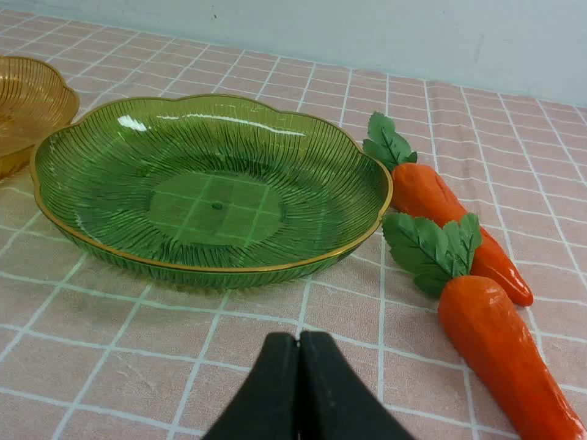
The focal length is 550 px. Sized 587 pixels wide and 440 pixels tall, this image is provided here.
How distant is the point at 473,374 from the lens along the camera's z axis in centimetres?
31.0

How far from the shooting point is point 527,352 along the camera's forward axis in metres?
0.283

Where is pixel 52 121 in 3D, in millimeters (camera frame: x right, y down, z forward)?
(-202, -83, 464)

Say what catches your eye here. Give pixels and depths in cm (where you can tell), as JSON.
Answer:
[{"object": "green plate", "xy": [121, 241]}, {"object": "carrots", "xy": [494, 342], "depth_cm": 29.1}]

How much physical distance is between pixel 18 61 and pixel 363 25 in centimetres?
40.9

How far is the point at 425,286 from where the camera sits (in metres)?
0.358

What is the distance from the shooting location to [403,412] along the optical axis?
11.07 inches

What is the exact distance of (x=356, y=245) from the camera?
33.2 cm

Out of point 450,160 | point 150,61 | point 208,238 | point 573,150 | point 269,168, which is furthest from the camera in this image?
point 150,61

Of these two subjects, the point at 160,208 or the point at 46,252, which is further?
the point at 160,208

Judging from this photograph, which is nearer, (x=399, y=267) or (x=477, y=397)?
(x=477, y=397)

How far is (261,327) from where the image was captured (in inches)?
12.34

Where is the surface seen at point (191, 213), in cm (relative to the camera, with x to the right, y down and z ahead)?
(-7.5, -0.5, 40.4)

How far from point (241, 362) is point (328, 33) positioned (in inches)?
21.28

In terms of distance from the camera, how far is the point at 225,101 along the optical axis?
0.479m

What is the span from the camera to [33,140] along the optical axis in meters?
0.455

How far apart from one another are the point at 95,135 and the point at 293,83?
29.7 centimetres

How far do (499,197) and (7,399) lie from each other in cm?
40.4
